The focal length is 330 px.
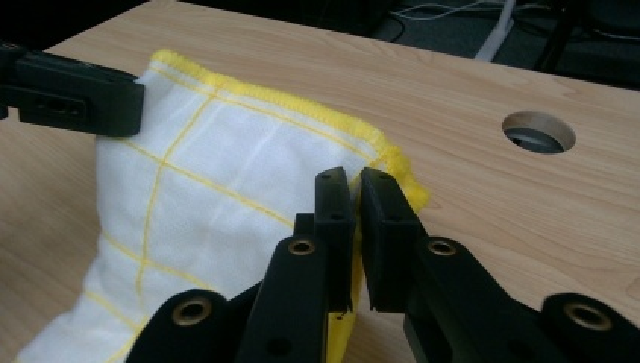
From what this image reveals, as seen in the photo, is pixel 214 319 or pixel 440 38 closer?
pixel 214 319

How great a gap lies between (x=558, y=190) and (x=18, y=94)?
0.923 ft

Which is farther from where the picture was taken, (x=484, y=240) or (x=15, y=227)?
(x=15, y=227)

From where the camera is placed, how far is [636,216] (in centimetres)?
19.5

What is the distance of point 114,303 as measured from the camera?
0.163 m

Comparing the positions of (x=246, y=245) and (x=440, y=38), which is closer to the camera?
(x=246, y=245)

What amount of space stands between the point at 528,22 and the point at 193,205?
1.979 metres

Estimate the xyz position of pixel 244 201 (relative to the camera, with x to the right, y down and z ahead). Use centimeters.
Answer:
(-2.6, 0.7, 11.2)

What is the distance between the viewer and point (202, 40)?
0.401 meters

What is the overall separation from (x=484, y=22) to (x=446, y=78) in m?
1.671

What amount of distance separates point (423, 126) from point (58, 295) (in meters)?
0.271

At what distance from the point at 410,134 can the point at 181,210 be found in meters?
0.190

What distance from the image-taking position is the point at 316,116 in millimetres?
118

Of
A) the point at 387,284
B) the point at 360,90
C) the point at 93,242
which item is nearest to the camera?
the point at 387,284

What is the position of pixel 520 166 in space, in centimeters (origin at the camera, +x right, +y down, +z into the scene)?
(14.0, -1.1, 22.8)

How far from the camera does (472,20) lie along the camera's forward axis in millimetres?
1666

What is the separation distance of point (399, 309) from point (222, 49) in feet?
1.241

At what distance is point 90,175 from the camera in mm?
259

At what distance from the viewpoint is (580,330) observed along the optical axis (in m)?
0.051

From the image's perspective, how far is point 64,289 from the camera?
0.641ft

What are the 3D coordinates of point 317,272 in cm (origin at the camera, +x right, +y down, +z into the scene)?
(0.0, 1.7, 6.2)

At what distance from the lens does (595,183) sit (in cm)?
21.4

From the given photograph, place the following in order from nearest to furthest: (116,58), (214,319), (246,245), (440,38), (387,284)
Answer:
(214,319) → (387,284) → (246,245) → (116,58) → (440,38)
